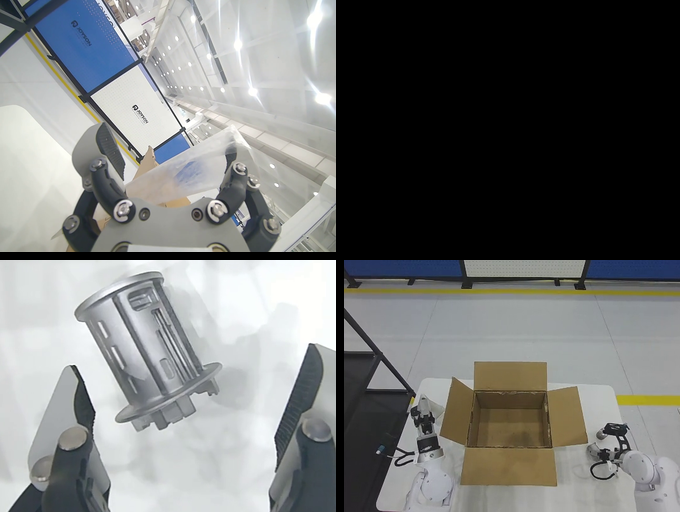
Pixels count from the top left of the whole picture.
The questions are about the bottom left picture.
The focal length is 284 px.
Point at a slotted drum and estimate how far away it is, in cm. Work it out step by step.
Pixel: (149, 342)
Opposite edges: (114, 284), (181, 418)
Size in pixels = sqrt((181 - 114)^2 + (418 - 284)^2) = 150 px
Real size ≈ 6.5 cm
Depth = focal length * real size / size in pixels = 284 * 6.5 / 150 = 12.3 cm
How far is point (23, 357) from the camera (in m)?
0.186
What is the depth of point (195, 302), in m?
0.155
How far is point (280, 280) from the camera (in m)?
0.144
